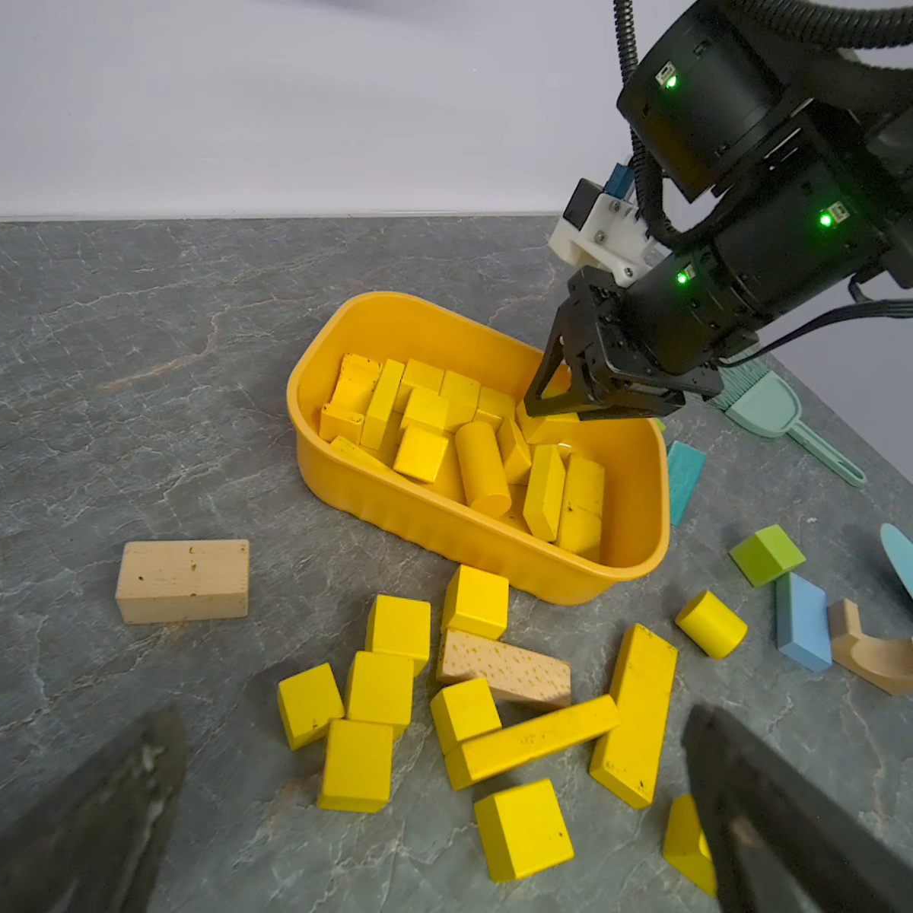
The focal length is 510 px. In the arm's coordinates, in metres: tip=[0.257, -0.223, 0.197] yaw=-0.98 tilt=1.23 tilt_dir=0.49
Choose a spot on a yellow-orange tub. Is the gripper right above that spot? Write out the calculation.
Yellow-orange tub: at (436, 523)
Where the gripper would land: (311, 866)
Error right in the picture ≈ 0.046 m
Error up in the picture ≈ 0.144 m
Picture right, in the arm's axes = (cos(yaw), sin(yaw)) = (cos(-0.98), sin(-0.98)) = (0.557, -0.830)
Picture up, in the arm's axes = (-sin(yaw), cos(yaw)) = (0.830, 0.557)
Move = error right × picture right + error up × picture up = 0.046 × (0.557, -0.830) + 0.144 × (0.830, 0.557) = (0.145, 0.042) m
New position = tip + move = (0.257, -0.223) + (0.145, 0.042) = (0.402, -0.181) m
Length of the move = √(0.145² + 0.042²) = 0.151 m
Lined up (within 0.02 m)? 0.151 ≥ 0.02, so no
